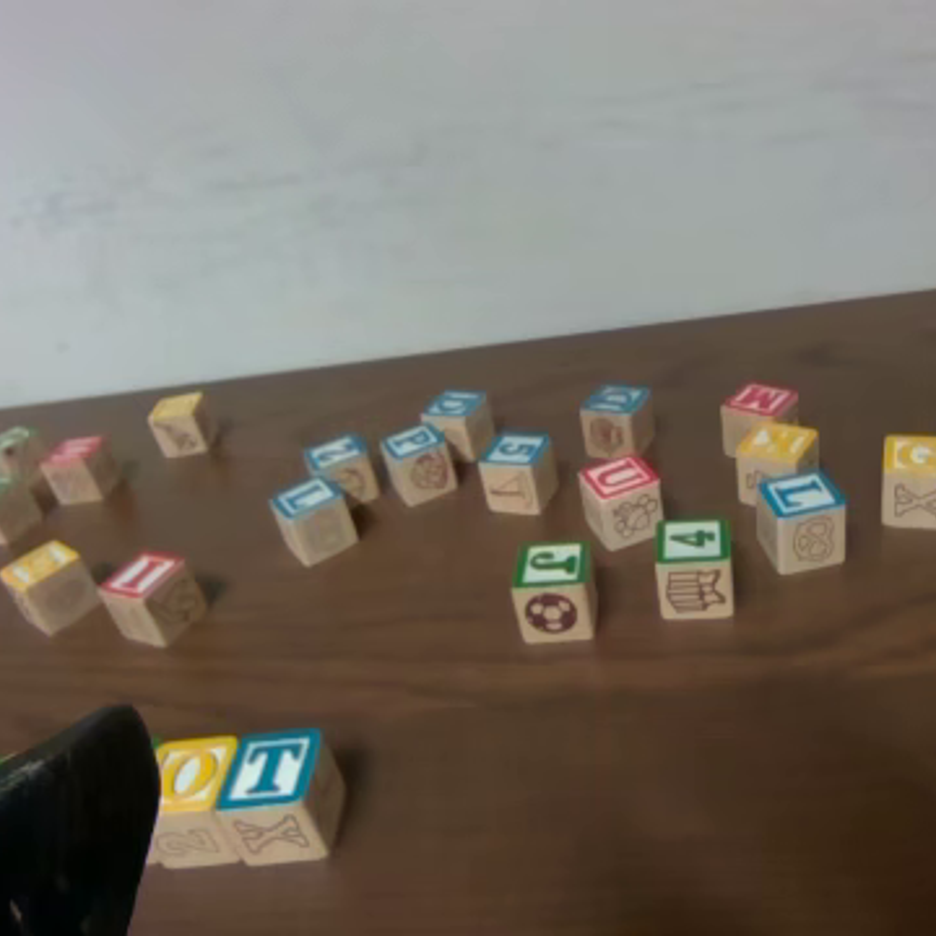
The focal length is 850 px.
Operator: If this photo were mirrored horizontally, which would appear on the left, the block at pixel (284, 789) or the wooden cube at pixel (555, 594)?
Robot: the wooden cube
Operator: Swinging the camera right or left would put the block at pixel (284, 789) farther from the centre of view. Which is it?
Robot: right
